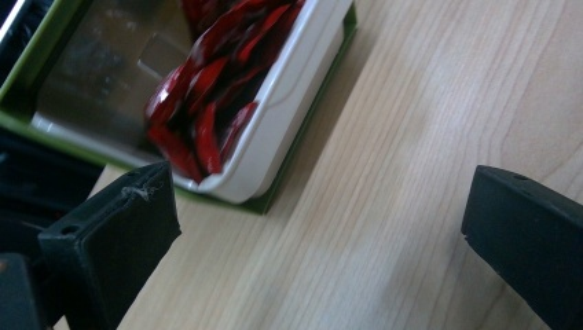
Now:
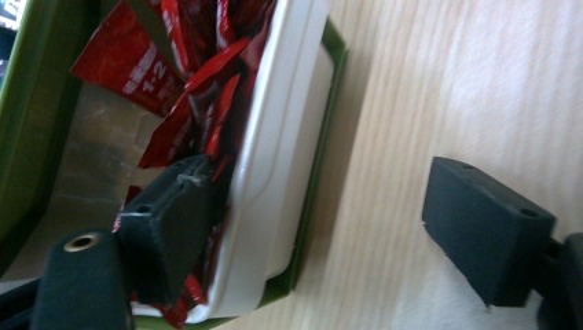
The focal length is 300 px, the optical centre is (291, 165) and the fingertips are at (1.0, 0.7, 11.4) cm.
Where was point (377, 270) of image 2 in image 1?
[347, 195]
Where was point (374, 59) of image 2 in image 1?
[379, 39]
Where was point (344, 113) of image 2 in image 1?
[343, 77]
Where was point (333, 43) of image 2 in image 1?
[349, 19]
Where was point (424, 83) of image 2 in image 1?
[415, 63]
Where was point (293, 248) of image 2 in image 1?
[275, 176]
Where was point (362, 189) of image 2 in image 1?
[347, 135]
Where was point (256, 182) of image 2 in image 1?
[281, 92]
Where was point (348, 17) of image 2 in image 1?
[363, 3]
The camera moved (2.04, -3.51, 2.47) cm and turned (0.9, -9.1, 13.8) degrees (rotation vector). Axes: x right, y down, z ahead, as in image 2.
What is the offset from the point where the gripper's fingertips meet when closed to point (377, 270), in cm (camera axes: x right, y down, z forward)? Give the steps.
Match in image 1: (347, 195)
Lens distortion: small
Corrected for the turn = (347, 195) rotated by (-0.9, 9.1, -13.8) degrees = (404, 180)
Disparity in y = 180 - 270 = -90 px
Pixels from centre = 180 - 165 = 15 px
Depth = (focal length * move down - pixels from centre * move ahead) / disparity = (300 * (-3.51) - 15 * 2.47) / (-90) = (-1053 - 37.05) / (-90) = -1090.05 / (-90) = 12.1 cm
Right of the camera = (x - centre x) * depth / focal length = (377 - 291) * 12.1 / 300 = 3.5 cm
Down from the camera = (y - centre y) * depth / focal length = (270 - 165) * 12.1 / 300 = 4.2 cm
From the fingertips = (right, down, depth) - fingertips = (3.5, 4.2, 12.1) - (1.0, 0.7, 11.4) = (2.5, 3.5, 0.7) cm
Would the fingertips close on that exact spot? no
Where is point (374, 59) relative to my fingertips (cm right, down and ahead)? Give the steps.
Match in image 1: (379, 39)
Lens distortion: small
Corrected for the turn = (379, 39) rotated by (-0.9, 9.1, -13.8) degrees = (398, 14)
Disparity in y = 14 - 59 = -45 px
Pixels from centre = 14 - 165 = -151 px
Depth = (focal length * move down - pixels from centre * move ahead) / disparity = (300 * (-3.51) - (-151) * 2.47) / (-45) = (-1053 - (-372.97)) / (-45) = -680.03 / (-45) = 15.1 cm
Right of the camera = (x - centre x) * depth / focal length = (374 - 291) * 15.1 / 300 = 4.2 cm
Down from the camera = (y - centre y) * depth / focal length = (59 - 165) * 15.1 / 300 = -5.3 cm
From the fingertips = (right, down, depth) - fingertips = (4.2, -5.3, 15.1) - (1.0, 0.7, 11.4) = (3.2, -6.0, 3.7) cm
Would the fingertips close on that exact spot? no
